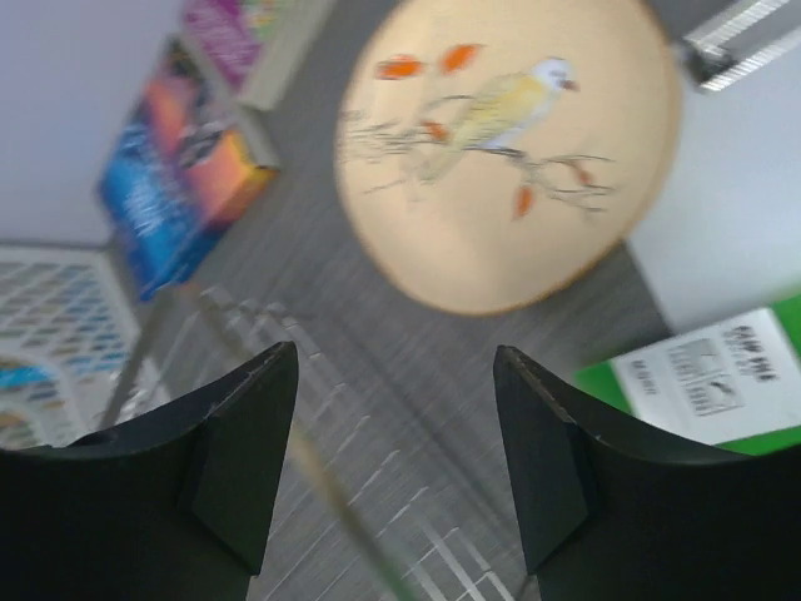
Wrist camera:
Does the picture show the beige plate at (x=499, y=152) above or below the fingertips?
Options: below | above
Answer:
above
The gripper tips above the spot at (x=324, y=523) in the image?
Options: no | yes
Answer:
yes
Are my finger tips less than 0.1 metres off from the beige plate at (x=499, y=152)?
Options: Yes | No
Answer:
No
